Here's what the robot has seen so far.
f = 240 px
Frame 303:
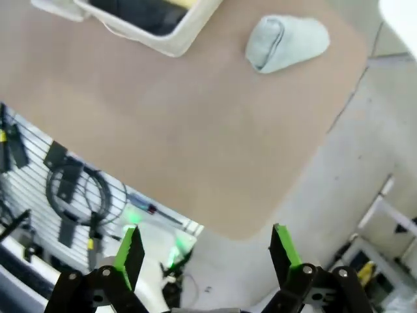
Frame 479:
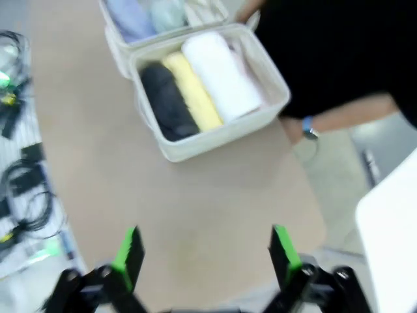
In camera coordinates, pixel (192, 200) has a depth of 0.535 m.
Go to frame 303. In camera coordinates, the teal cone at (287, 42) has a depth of 0.292 m.
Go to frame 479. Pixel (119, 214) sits 0.506 m from the camera.
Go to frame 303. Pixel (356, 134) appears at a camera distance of 1.382 m.
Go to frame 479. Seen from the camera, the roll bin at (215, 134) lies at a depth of 0.450 m.
